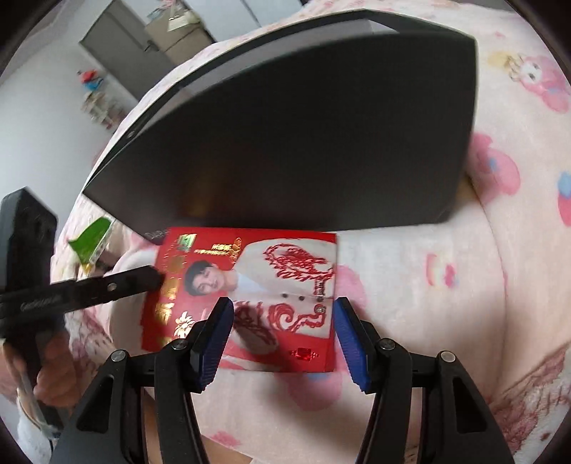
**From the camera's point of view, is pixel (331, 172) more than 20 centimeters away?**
no

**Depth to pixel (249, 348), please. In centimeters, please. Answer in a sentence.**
The camera's distance to pixel (249, 348) comes out to 12.1 centimeters.

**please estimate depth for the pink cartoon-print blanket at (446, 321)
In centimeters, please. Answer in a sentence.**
Along the camera's viewing axis, the pink cartoon-print blanket at (446, 321) is 9.0 centimeters out.

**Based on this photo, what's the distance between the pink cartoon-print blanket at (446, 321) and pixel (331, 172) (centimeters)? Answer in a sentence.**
A straight line from the pink cartoon-print blanket at (446, 321) to pixel (331, 172) would be 10.2 centimeters long.

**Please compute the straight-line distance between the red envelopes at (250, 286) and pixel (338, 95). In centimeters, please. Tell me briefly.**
Straight-line distance, the red envelopes at (250, 286) to pixel (338, 95): 11.4 centimeters.

